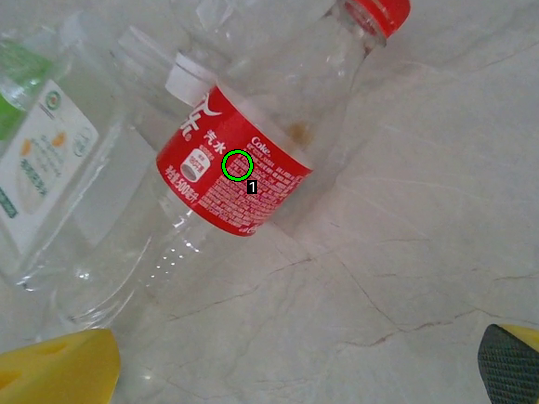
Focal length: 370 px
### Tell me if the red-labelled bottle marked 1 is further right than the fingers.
No.

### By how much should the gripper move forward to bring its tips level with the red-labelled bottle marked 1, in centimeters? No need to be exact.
8

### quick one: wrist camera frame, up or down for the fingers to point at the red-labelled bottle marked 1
up

